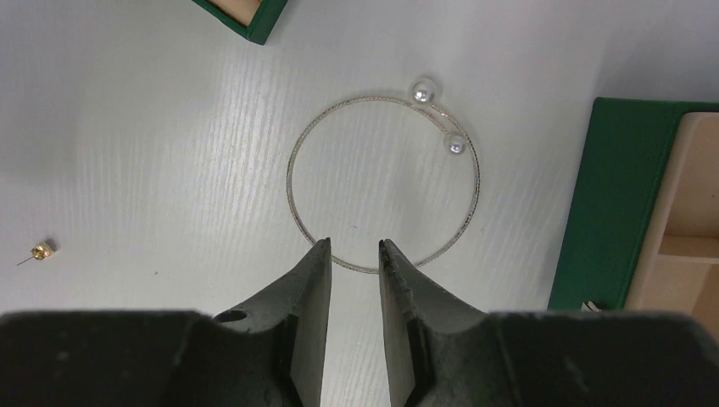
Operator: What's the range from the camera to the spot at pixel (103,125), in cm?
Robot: Close to 21.5 centimeters.
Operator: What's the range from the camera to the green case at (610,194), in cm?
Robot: Close to 17.4 centimeters.
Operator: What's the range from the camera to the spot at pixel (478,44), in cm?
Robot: Close to 19.0 centimeters.
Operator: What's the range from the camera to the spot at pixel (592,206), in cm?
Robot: Close to 18.9 centimeters.
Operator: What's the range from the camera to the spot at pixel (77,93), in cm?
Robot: Close to 21.0 centimeters.
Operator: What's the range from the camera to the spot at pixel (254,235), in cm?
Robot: Close to 23.0 centimeters.
